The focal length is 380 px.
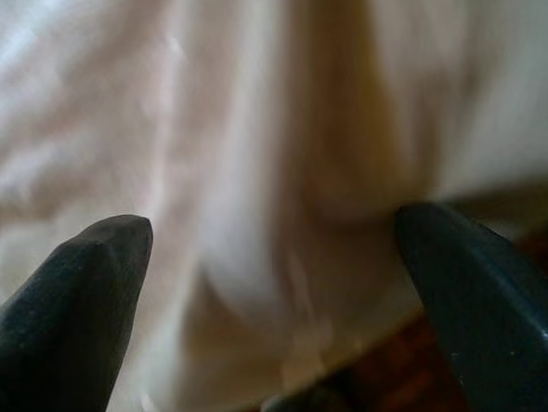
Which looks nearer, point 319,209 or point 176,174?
point 319,209

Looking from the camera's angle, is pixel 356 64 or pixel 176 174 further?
pixel 176 174

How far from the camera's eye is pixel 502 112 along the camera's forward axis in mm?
83

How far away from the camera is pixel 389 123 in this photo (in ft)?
0.289

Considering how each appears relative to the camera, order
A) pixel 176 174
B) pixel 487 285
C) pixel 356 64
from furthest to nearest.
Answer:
pixel 176 174 → pixel 356 64 → pixel 487 285

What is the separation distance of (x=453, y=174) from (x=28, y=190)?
13.6cm

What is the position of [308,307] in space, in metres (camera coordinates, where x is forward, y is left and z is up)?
(0.105, -0.010, -0.028)

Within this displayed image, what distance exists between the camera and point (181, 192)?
115 mm

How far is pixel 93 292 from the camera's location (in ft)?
0.222

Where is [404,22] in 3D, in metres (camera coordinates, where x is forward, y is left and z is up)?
(0.081, -0.029, 0.041)

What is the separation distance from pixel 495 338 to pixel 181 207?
0.286ft

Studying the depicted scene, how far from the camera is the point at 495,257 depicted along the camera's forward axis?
6.7cm

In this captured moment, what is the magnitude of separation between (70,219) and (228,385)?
8.0 cm

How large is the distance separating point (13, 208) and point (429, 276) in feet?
0.454

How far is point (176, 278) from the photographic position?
0.115m

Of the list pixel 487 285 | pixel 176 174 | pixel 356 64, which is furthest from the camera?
pixel 176 174

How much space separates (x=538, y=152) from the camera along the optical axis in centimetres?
8.4

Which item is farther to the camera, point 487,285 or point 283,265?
point 283,265

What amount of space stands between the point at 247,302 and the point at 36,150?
0.092m

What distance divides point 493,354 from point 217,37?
93 millimetres

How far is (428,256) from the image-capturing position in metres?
0.085

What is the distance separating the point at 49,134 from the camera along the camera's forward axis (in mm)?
127

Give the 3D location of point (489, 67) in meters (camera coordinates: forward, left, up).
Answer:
(0.081, -0.047, 0.030)
